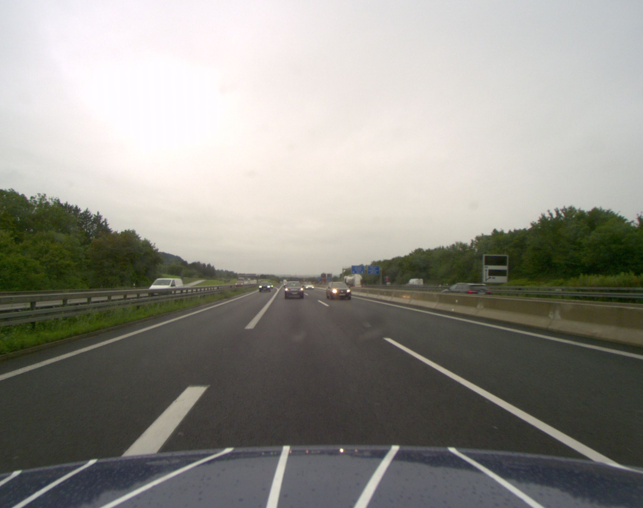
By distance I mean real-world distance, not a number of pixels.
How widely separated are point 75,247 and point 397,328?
183ft

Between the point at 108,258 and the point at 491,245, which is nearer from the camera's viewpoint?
the point at 108,258

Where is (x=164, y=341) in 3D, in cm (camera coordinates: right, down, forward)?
(-475, 260, 897)

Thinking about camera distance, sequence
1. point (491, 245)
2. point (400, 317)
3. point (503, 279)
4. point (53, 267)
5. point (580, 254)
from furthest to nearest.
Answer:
point (491, 245) > point (503, 279) > point (580, 254) > point (53, 267) > point (400, 317)

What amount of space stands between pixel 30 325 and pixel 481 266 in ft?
266

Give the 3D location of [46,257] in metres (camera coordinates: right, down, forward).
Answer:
(-29.12, 0.37, 31.11)

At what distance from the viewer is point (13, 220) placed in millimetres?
44721

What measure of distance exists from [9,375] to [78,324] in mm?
4386

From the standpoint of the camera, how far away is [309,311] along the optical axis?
1730cm

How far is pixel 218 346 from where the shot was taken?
26.7 ft

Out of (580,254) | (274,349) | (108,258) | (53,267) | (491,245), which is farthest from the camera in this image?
(491,245)

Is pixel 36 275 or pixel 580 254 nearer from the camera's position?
pixel 36 275

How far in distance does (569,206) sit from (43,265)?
7781cm

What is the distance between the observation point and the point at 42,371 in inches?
224

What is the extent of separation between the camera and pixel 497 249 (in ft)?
249

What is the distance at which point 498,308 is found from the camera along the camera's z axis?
12230 mm

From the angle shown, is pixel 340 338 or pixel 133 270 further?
pixel 133 270

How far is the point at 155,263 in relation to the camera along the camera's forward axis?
56.9m

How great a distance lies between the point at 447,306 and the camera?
1589cm

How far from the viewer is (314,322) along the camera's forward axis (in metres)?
12.9

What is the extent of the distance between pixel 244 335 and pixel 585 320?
923cm

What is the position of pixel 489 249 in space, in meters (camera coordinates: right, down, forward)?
(35.88, -0.47, 75.46)

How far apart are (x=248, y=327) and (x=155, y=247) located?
54.6m
